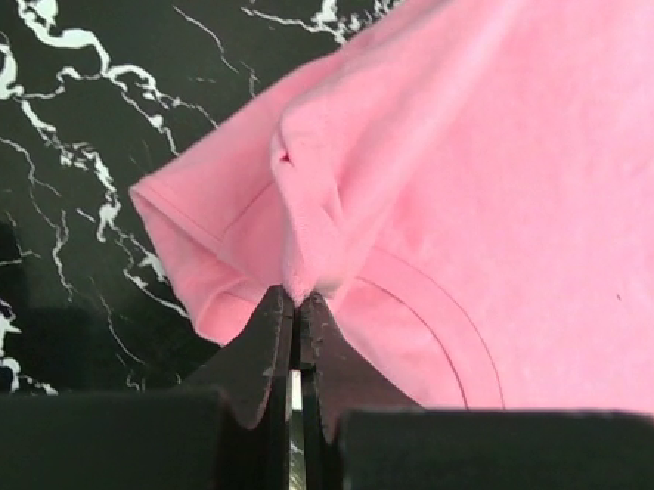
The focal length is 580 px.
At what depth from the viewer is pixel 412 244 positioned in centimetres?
29.8

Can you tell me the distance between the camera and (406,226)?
0.981 ft

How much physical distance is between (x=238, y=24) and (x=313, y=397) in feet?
0.919

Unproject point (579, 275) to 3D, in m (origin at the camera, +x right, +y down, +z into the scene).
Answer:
(0.128, 0.015, 0.295)

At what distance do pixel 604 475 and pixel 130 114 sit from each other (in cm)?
31.6

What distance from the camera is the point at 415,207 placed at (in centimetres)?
30.0

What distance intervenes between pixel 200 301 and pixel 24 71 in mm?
169

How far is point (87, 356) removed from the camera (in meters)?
0.293

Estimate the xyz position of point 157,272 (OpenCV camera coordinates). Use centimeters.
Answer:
(-8.9, 1.4, 29.8)

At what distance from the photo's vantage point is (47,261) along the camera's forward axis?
0.299 meters

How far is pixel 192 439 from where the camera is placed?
1.39 inches

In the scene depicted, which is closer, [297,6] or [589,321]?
[589,321]

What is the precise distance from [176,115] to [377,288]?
143 millimetres

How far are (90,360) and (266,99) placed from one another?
16.5cm

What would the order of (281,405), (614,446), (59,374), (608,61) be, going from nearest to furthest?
(614,446) < (281,405) < (59,374) < (608,61)

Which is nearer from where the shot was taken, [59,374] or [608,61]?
[59,374]

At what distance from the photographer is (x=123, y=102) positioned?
312mm

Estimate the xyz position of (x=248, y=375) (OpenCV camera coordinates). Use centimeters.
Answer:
(-1.2, 2.0, 9.0)

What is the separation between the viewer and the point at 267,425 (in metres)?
0.065

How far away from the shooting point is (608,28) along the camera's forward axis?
314 millimetres

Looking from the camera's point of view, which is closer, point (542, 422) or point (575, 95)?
point (542, 422)

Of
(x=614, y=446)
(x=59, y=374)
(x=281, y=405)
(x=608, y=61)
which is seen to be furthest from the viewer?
(x=608, y=61)

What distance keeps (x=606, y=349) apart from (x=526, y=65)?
0.503 feet
